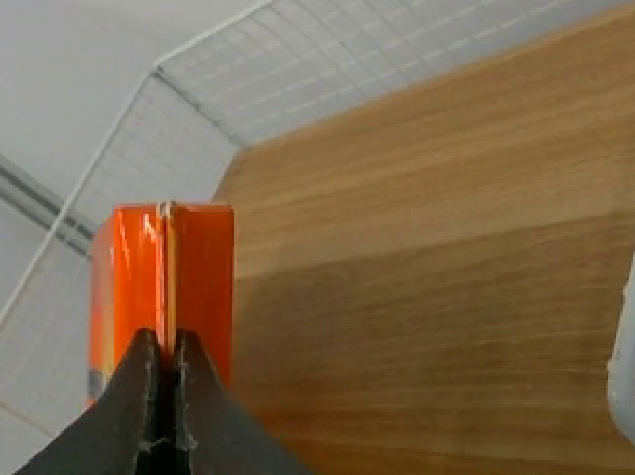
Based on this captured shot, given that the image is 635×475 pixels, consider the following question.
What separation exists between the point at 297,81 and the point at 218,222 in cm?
25.4

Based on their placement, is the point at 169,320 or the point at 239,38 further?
the point at 239,38

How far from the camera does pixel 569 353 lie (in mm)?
225

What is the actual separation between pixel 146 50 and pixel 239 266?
0.275 meters

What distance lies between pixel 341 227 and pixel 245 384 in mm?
75

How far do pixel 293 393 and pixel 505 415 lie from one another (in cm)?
8.9

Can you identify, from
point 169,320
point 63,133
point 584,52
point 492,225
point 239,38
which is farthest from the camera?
point 63,133

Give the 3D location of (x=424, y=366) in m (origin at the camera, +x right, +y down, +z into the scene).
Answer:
(0.032, 0.040, 0.258)

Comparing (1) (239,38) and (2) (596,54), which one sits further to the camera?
(1) (239,38)

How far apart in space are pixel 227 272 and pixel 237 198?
27.4 cm

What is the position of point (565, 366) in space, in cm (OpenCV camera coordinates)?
(6.3, 3.3, 22.3)

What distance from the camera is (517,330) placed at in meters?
0.242

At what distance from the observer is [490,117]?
315 millimetres

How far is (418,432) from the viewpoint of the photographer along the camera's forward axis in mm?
243

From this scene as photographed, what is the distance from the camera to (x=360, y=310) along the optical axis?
0.973 ft

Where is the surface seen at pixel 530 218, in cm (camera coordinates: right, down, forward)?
(6.5, -0.6, 26.7)

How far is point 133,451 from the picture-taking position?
8.9 cm

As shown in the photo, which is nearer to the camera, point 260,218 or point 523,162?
point 523,162

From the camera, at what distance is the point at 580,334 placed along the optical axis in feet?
0.743

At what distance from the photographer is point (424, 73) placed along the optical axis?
1.193ft

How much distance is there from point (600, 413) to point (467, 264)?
0.247 ft

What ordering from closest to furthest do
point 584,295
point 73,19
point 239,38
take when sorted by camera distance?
point 584,295
point 239,38
point 73,19

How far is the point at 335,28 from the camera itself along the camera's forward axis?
365 mm
